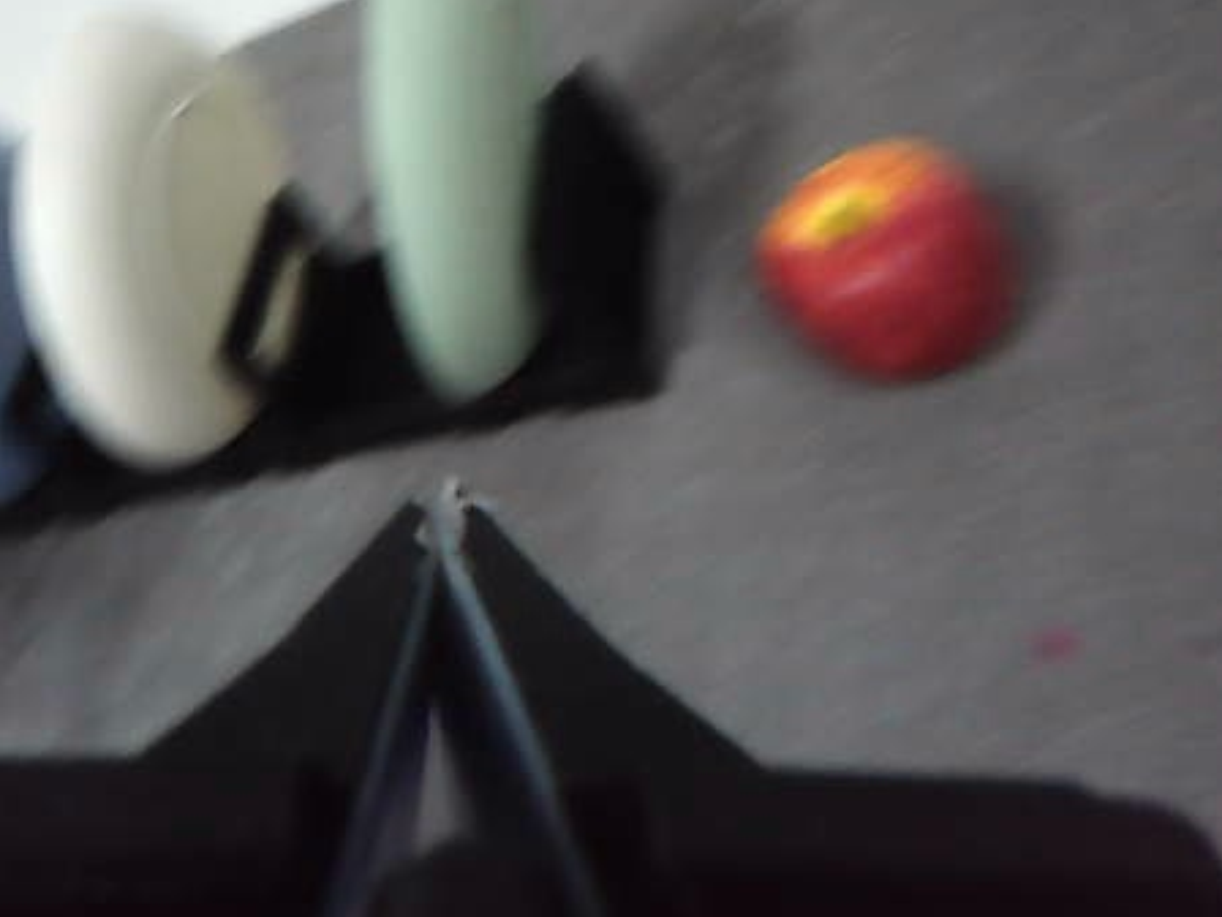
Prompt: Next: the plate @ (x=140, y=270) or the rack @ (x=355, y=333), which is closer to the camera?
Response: the plate

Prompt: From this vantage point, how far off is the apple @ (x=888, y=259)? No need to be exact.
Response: 374mm

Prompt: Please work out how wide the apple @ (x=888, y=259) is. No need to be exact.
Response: 71mm

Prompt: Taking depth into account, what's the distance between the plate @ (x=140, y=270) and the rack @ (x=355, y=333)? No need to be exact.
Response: 133mm

